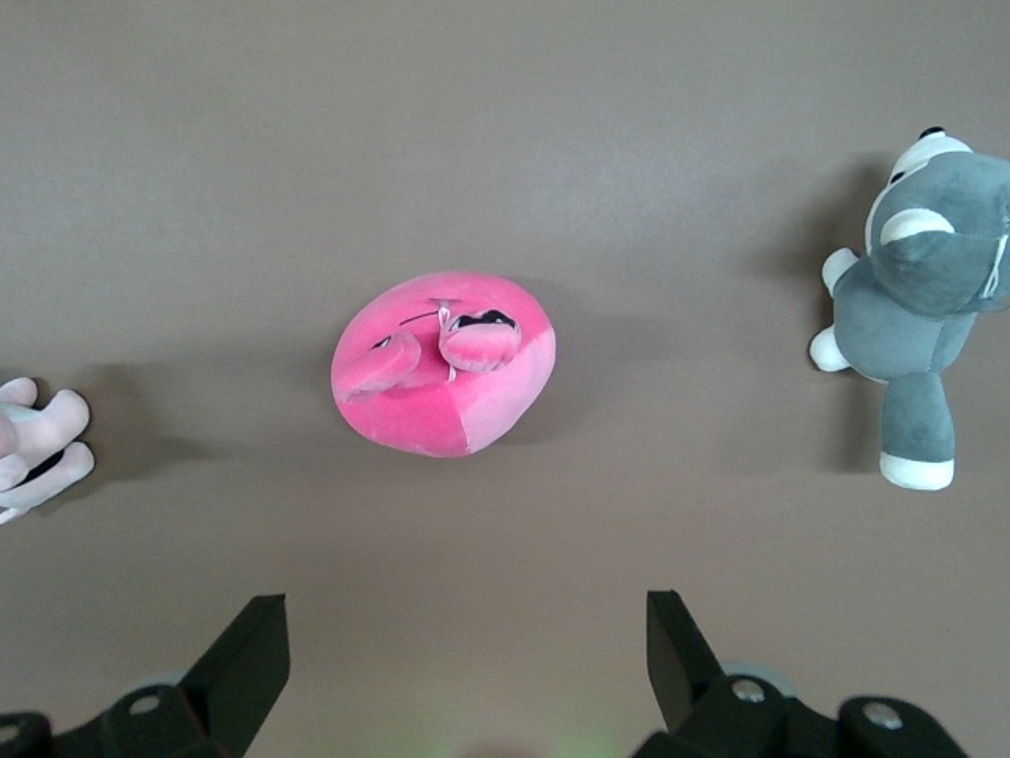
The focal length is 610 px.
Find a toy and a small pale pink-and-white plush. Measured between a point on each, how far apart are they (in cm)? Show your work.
Toy: at (444, 359), depth ≈ 42.4 cm
Small pale pink-and-white plush: at (33, 435), depth ≈ 54.7 cm
Difference across the image ≈ 39.0 cm
Depth difference = 54.7 - 42.4 = 12.3 cm
Distance = √(difference across the image² + depth difference²) = √(39.0² + 12.3²) = 40.9 cm
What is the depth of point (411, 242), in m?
0.57
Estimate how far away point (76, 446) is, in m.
0.60
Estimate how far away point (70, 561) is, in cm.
64.7
